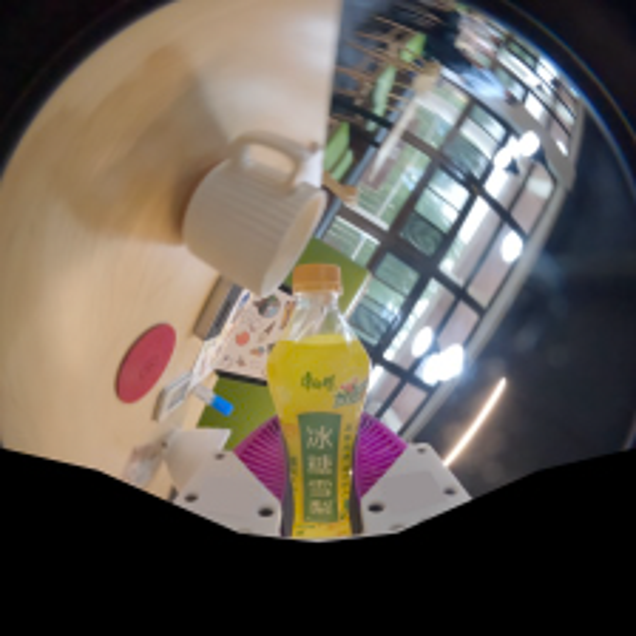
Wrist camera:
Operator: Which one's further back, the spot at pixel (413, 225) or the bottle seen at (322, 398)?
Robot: The spot at pixel (413, 225)
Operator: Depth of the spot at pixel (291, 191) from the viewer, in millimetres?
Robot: 130mm
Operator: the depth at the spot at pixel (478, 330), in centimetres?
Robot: 254.6cm
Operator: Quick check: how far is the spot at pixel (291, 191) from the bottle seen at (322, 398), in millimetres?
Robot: 112mm
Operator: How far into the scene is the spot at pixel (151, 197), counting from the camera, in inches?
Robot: 4.1in
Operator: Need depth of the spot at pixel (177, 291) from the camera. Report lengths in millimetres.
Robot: 199mm
